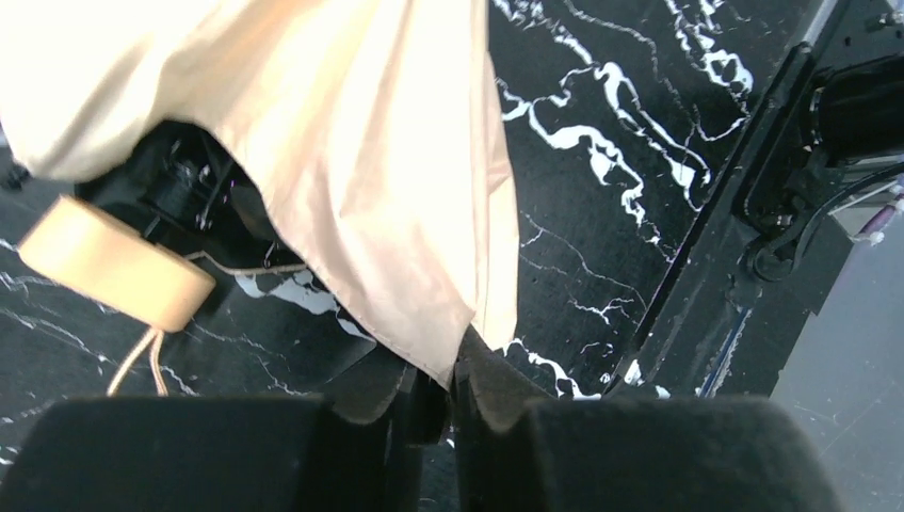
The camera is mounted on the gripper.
Is the breadth of the short tan handle at pixel [80, 248] smaller than 2 inches? yes
So how far away from us is the short tan handle at pixel [80, 248] in this picture? 5.5 inches
